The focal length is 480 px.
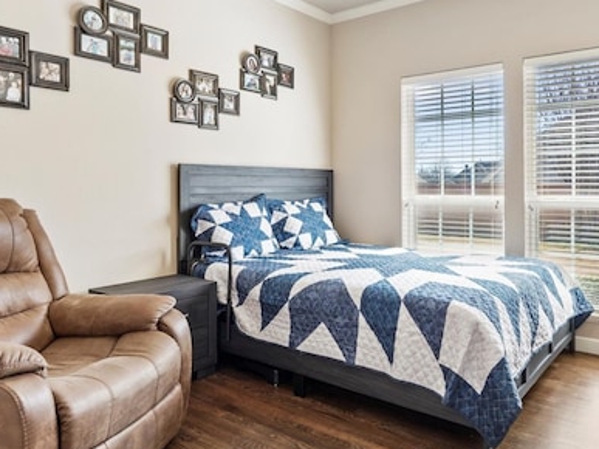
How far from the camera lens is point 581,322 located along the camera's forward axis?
3.02 m

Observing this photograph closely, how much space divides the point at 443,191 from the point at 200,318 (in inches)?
83.5

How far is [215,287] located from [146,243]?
545mm

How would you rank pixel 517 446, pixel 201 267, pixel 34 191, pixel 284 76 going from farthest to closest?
pixel 284 76
pixel 201 267
pixel 34 191
pixel 517 446

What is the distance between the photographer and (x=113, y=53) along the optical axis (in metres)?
2.97

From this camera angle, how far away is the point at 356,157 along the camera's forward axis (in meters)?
4.35

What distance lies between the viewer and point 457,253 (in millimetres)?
3729

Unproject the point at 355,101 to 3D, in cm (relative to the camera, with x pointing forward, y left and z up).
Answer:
(431, -53, 115)

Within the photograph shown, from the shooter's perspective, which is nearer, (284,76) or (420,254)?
(420,254)

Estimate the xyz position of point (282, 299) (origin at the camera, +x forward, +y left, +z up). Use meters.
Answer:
(2.76, 0.08, -0.41)

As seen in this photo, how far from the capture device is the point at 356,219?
14.3 ft

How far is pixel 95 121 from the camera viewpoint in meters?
2.94

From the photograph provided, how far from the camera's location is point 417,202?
4.00m

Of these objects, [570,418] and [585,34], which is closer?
[570,418]

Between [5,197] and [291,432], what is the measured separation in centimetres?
185

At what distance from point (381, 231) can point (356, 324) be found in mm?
1885

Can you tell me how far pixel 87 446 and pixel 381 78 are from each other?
11.2 feet

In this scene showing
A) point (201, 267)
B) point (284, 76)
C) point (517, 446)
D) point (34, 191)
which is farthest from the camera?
point (284, 76)

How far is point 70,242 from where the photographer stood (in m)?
2.90

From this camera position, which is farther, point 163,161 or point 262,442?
point 163,161

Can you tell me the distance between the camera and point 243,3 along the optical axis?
3.69 m

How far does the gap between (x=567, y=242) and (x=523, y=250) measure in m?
0.30

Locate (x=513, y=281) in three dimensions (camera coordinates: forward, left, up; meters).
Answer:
(2.43, -1.14, -0.30)
